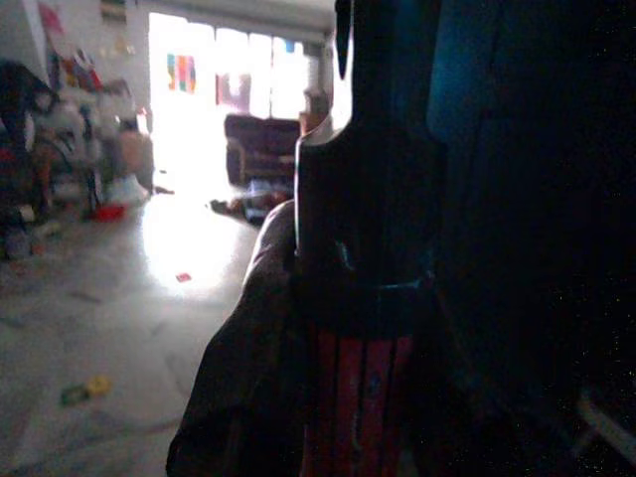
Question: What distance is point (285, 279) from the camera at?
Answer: Approximately 2.9 in

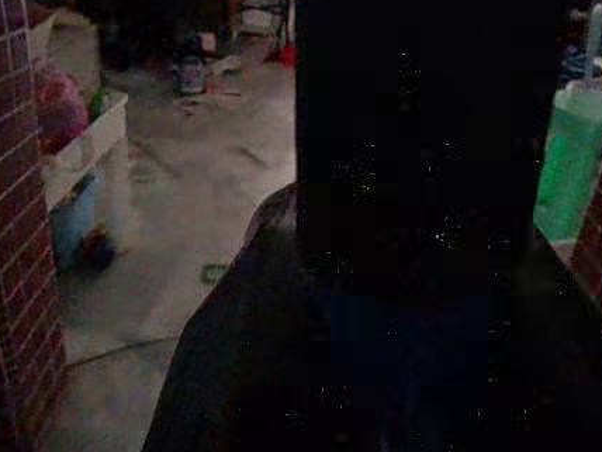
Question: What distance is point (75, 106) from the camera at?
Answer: Approximately 40.9 in

